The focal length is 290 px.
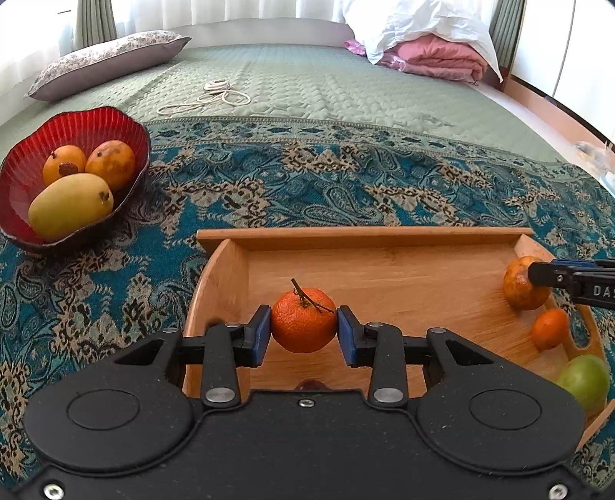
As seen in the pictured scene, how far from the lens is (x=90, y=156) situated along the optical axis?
255 millimetres

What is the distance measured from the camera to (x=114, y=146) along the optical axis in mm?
265

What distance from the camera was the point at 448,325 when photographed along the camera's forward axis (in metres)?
0.202

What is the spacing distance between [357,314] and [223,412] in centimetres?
16.1

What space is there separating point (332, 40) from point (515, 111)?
3.080 feet

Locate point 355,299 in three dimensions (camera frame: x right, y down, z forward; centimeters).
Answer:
(3.7, 4.3, 21.3)

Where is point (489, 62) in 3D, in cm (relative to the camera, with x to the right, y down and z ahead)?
(84.6, -83.4, 92.8)

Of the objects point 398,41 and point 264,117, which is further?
point 398,41

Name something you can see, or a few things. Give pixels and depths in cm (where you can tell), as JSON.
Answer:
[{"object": "green round fruit", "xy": [584, 379]}, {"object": "thin brown stem", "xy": [307, 298], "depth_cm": 14.4}, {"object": "teal paisley cloth", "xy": [346, 184], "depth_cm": 32.7}, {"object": "yellow-green mango", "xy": [71, 204], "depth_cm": 20.4}, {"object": "red fluted glass bowl", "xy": [96, 123]}]

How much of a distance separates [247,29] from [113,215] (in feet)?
4.428

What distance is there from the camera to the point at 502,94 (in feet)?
3.669

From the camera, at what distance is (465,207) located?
0.327m

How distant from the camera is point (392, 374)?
0.228ft

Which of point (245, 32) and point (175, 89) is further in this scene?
point (245, 32)

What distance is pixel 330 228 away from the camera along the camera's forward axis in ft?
0.786

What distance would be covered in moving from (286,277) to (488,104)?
1070 millimetres

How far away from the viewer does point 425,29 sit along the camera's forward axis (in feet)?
2.838

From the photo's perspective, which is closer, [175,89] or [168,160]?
[168,160]
